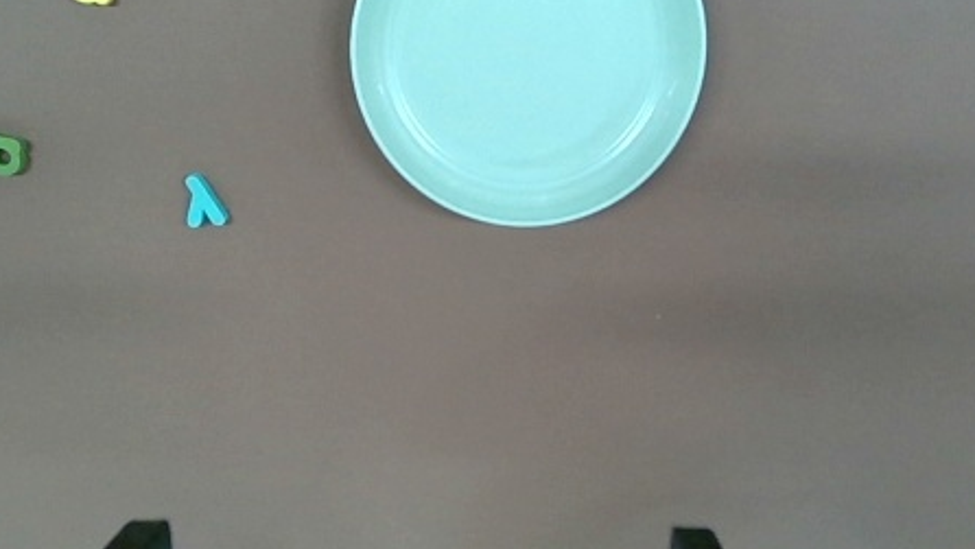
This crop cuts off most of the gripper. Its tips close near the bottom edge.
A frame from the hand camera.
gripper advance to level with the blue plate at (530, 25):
13 in.
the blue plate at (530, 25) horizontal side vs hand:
Right.
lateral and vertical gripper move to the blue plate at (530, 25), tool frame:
Right by 2 in, up by 6 in.
